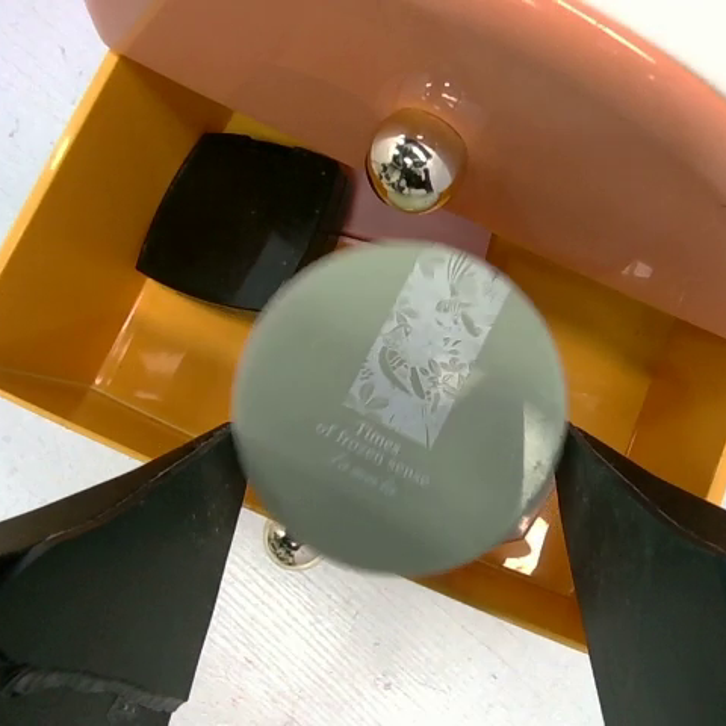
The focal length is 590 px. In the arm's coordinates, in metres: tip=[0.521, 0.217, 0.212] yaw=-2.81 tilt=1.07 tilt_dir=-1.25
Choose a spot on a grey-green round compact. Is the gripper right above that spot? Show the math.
Grey-green round compact: pixel (400, 394)
Spot straight below the gripper: (400, 437)
Gap right in the picture ~ 0.000 m
Gap up in the picture ~ 0.009 m
Picture right, in the arm's axes = (cos(yaw), sin(yaw)) = (cos(-2.81), sin(-2.81)) = (-0.946, -0.326)
Picture up, in the arm's axes = (-sin(yaw), cos(yaw)) = (0.326, -0.946)
Move = gap right * picture right + gap up * picture up = 0.000 * (-0.946, -0.326) + 0.009 * (0.326, -0.946) = (0.003, -0.009) m
Goal = tip + move = (0.521, 0.217) + (0.003, -0.009) = (0.524, 0.208) m
Length of the move = sqrt(0.003**2 + (-0.009)**2) = 0.009 m
Lined up (within 0.02 m)? 0.009 < 0.02, so yes
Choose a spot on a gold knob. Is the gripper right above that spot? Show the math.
Gold knob: pixel (416, 155)
Spot straight below the gripper: (400, 437)
Gap right in the picture ~ 0.002 m
Gap up in the picture ~ 0.059 m
Picture right, in the arm's axes = (cos(yaw), sin(yaw)) = (cos(-2.81), sin(-2.81)) = (-0.946, -0.326)
Picture up, in the arm's axes = (-sin(yaw), cos(yaw)) = (0.326, -0.946)
Move = gap right * picture right + gap up * picture up = 0.002 * (-0.946, -0.326) + 0.059 * (0.326, -0.946) = (0.017, -0.056) m
Goal = tip + move = (0.521, 0.217) + (0.017, -0.056) = (0.538, 0.161) m
Length of the move = sqrt(0.017**2 + (-0.056)**2) = 0.059 m
Lined up (within 0.02 m)? 0.059 >= 0.02, so no
